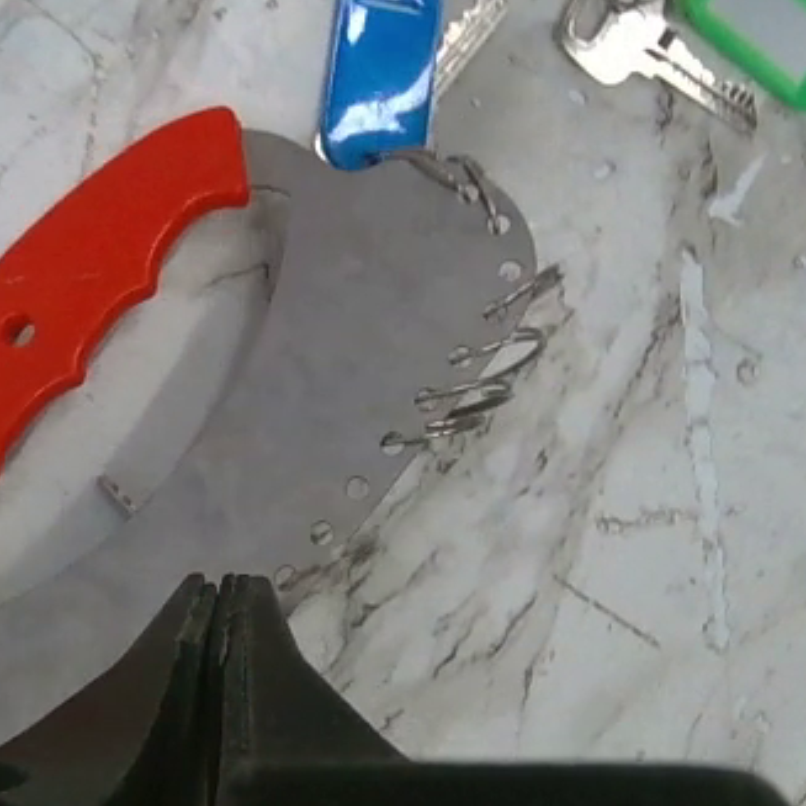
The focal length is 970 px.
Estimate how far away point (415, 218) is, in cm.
17.9
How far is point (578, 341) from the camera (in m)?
0.216
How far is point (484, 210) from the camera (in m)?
0.178
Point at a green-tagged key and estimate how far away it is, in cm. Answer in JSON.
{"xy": [757, 11], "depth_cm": 21.2}
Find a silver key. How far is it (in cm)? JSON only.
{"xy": [637, 40], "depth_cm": 21.1}
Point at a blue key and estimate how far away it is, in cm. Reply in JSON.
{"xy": [378, 94], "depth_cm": 19.7}
